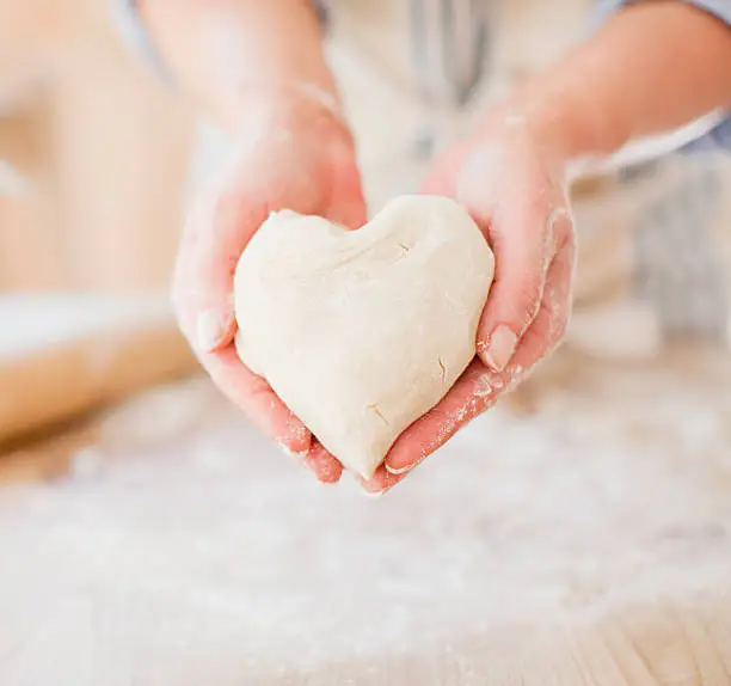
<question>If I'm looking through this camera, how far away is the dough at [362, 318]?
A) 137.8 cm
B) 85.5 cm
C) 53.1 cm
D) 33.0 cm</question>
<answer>C)</answer>
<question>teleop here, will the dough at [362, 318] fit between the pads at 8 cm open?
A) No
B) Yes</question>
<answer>A)</answer>
